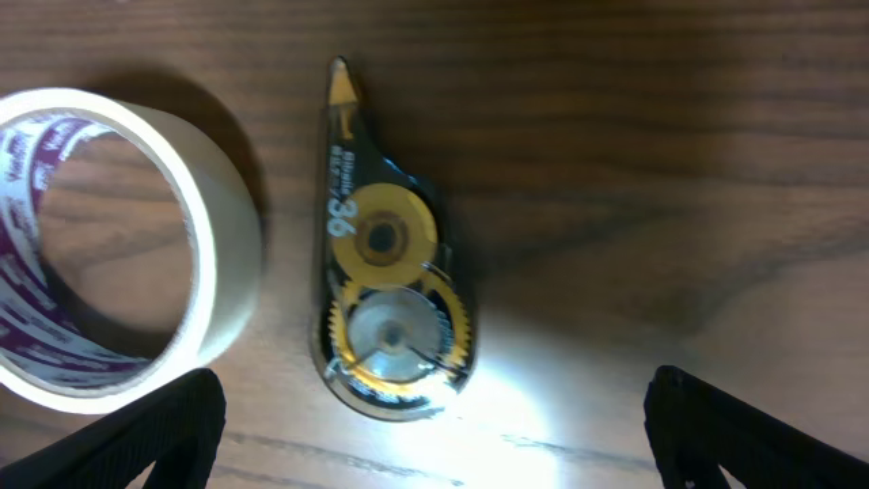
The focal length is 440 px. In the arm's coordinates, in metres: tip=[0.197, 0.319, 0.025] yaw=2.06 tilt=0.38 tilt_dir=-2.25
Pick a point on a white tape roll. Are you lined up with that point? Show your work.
White tape roll: pixel (61, 371)
Spot straight below the gripper: (444, 364)
Gap right in the picture ≈ -0.115 m
Gap up in the picture ≈ -0.008 m
Picture right, in the arm's axes = (cos(yaw), sin(yaw)) = (cos(2.06), sin(2.06)) = (-0.470, 0.883)
Picture up, in the arm's axes = (-sin(yaw), cos(yaw)) = (-0.883, -0.470)
Move = gap right × picture right + gap up × picture up = -0.115 × (-0.470, 0.883) + (-0.008) × (-0.883, -0.470) = (0.061, -0.098) m
Target = tip + move = (0.197, 0.319) + (0.061, -0.098) = (0.258, 0.221) m
Distance to move = √(0.061² + (-0.098)²) = 0.115 m
Lined up (within 0.02 m)? 0.115 ≥ 0.02, so no
